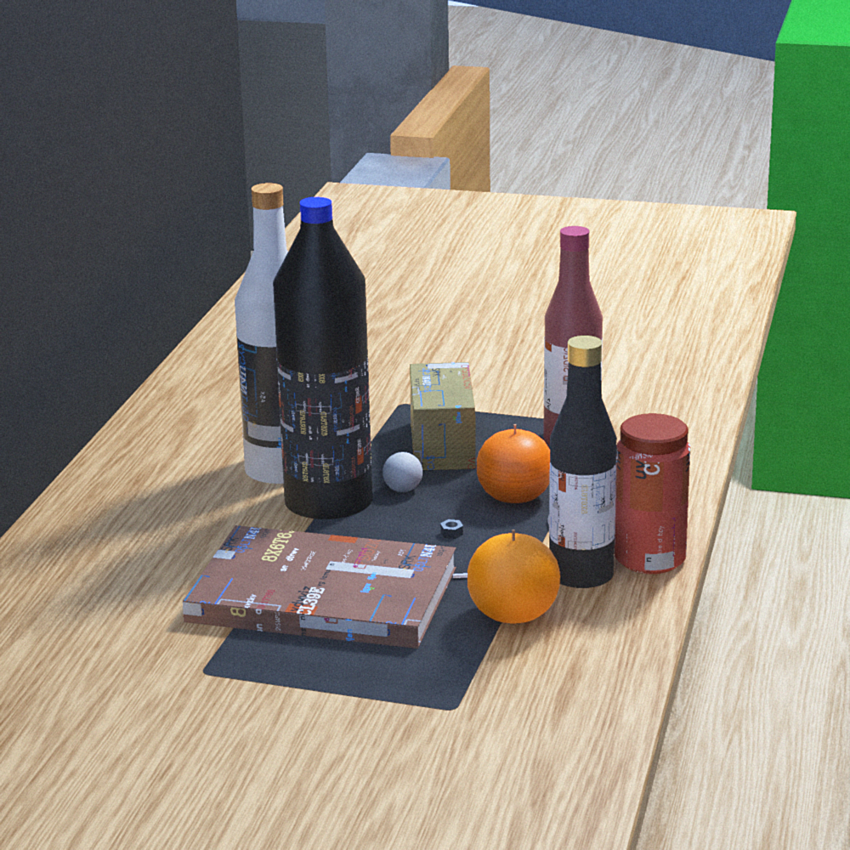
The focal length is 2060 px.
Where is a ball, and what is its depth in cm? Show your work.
Location: (402, 472)
Opposite edges: (389, 458), (416, 486)
Apparent size = sqrt((416 - 389)^2 + (486 - 458)^2) = 39 px
Physical size: about 3.9 cm
Depth = focal length * physical size / apparent size = 2060 * 3.9 / 39 = 206.0 cm
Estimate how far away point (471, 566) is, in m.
1.807
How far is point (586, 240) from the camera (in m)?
2.065
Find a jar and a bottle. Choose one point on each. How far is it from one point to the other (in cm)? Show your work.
Jar: at (652, 493), depth: about 185.8 cm
Bottle: at (583, 473), depth: about 182.9 cm
Gap in the image plane: about 6.7 cm
Depth gap = 185.8 - 182.9 = 2.9 cm
Distance = sqrt(gap in the image plane^2 + depth gap^2) = sqrt(6.7^2 + 2.9^2) = 7.3 cm
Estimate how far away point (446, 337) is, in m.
2.427
